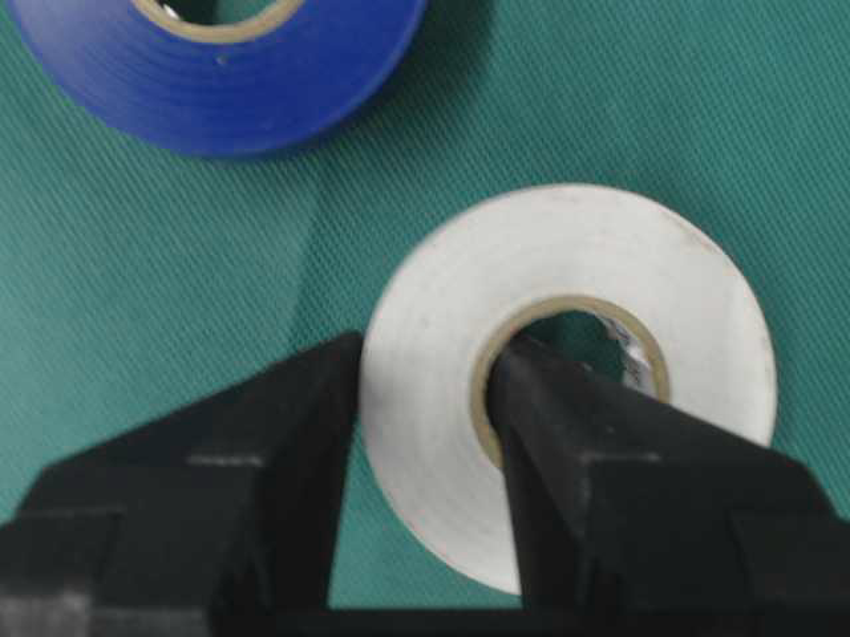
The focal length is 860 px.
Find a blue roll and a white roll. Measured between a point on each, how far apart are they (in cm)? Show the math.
Blue roll: at (258, 85), depth ~ 15.1 cm
White roll: at (535, 252), depth ~ 15.3 cm
Gap across the image ~ 5.7 cm
Depth gap = 15.3 - 15.1 = 0.2 cm
Distance = sqrt(gap across the image**2 + depth gap**2) = sqrt(5.7**2 + 0.2**2) = 5.7 cm
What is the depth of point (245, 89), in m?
0.151
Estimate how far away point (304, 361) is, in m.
0.133
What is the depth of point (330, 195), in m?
0.171
